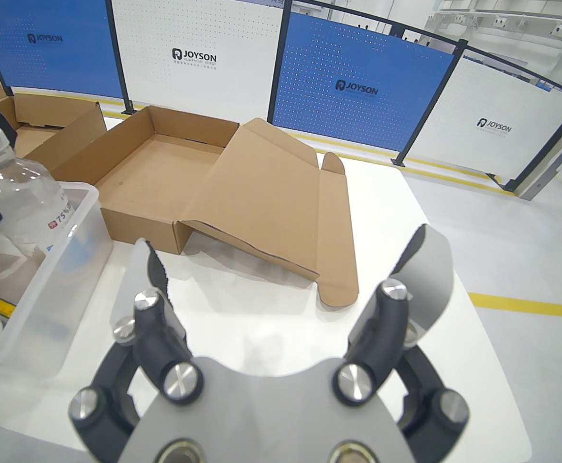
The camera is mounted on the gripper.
camera to the spot at (54,84) distance pls
Use feet. Number only.

6.9

distance from camera to the spot at (235,68)? Use feet. Number only.

6.6

Are the camera and the spot at (91,260) more than 0.4 ft apart? Yes or no?

yes

Quick check: how far is the spot at (53,5) from the spot at (448,346)? Use feet. Number only.

10.9

depth of the spot at (487,99)
Use feet. Number only.

6.6

How far does the camera sit from the spot at (448,346)? Use feet. Number only.

1.0

Estimate the distance from the camera to the spot at (379,230). Use feet. Number only.

1.4

